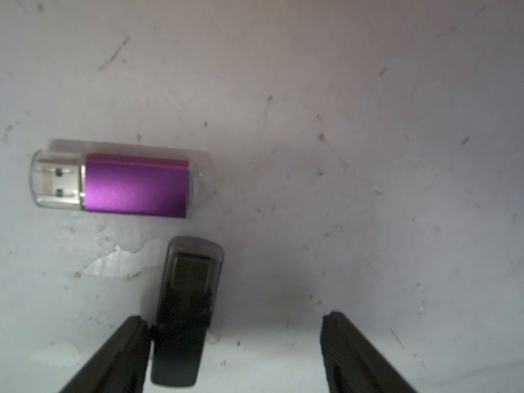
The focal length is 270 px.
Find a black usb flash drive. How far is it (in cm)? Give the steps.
Position in the image: (185, 305)
Endpoints: (167, 387), (199, 238)
Size in the image = √((199 - 167)² + (387 - 238)²) = 152 px
Real size ≈ 5.2 cm
Depth = focal length × real size / size in the image = 270 × 5.2 / 152 = 9.2 cm
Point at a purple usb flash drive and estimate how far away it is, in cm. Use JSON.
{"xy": [137, 184], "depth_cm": 8.1}
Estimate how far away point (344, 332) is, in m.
0.083
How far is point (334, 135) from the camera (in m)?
0.090
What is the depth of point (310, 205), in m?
0.095
